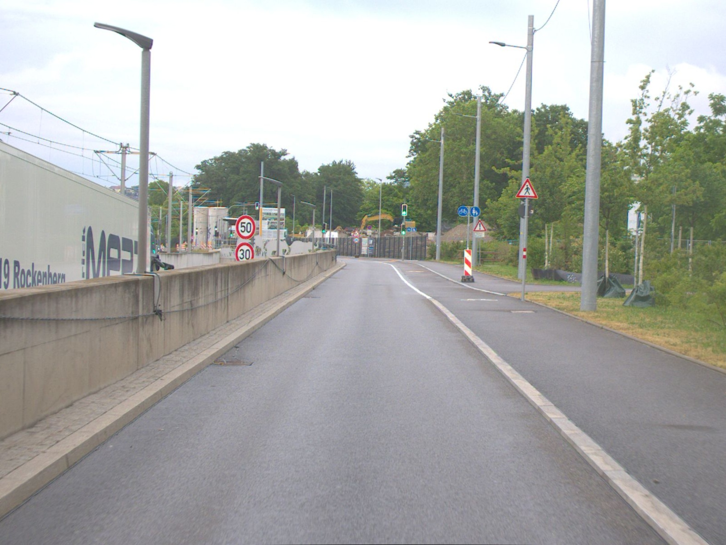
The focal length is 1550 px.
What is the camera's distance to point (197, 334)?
67.0ft

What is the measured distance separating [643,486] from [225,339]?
1281 centimetres

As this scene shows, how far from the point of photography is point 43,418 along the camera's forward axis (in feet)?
37.6

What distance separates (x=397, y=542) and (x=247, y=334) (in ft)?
50.6

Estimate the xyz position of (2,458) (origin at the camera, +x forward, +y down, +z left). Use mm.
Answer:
(9884, 1164, 2284)

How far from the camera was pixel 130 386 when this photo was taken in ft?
48.3

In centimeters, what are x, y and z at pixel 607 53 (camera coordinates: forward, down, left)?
(3355, -470, -529)

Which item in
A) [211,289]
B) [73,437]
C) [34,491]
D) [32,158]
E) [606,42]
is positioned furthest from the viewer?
[606,42]

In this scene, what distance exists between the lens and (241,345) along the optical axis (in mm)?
21728

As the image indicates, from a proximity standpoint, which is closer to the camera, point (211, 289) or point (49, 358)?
point (49, 358)

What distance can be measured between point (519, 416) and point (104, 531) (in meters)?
6.19

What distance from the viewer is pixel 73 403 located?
1251cm

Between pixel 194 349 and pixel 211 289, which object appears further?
pixel 211 289

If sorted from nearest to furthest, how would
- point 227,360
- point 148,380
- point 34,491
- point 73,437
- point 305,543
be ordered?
point 305,543, point 34,491, point 73,437, point 148,380, point 227,360

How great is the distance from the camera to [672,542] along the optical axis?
7.89 meters

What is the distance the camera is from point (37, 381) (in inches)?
442

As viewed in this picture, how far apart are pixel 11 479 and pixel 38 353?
219cm

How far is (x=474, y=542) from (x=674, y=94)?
30828 millimetres

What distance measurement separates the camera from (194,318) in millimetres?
19995

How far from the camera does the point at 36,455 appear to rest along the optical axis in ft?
33.3

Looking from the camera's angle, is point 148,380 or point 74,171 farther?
point 74,171

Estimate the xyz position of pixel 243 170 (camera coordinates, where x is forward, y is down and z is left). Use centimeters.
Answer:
(3714, -241, 284)

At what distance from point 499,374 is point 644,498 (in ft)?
29.1
